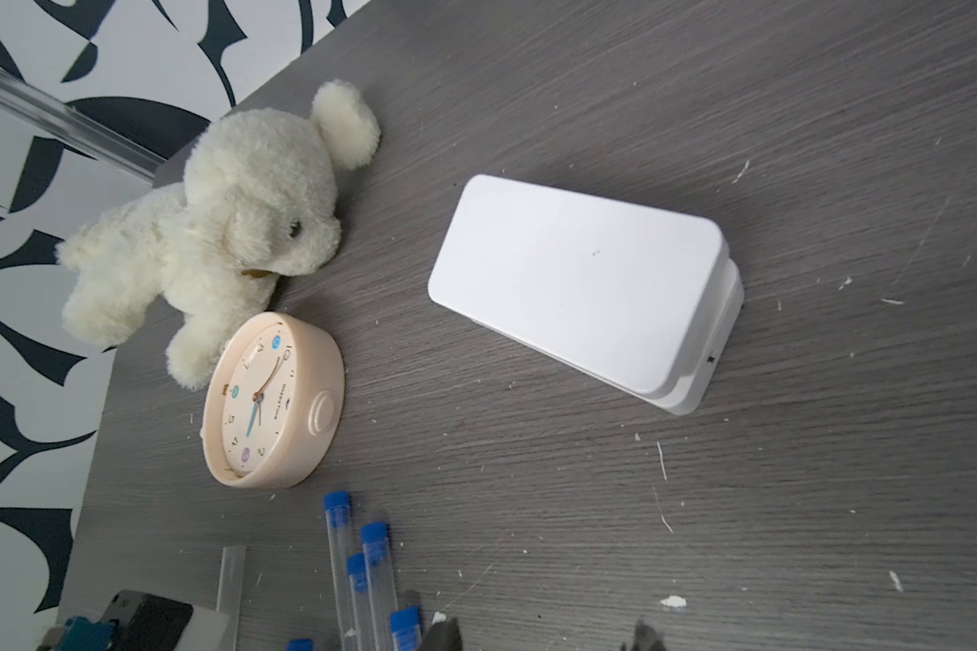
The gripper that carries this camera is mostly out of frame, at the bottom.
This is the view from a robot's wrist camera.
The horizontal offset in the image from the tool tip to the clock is 20.5cm left.
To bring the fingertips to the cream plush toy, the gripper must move 23.4cm left, 2.3cm up and 24.9cm forward.
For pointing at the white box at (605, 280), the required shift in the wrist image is up.
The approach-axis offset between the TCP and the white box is 12.5cm.
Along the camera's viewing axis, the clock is 34.3cm out.
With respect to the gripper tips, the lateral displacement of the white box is 1.8cm right.
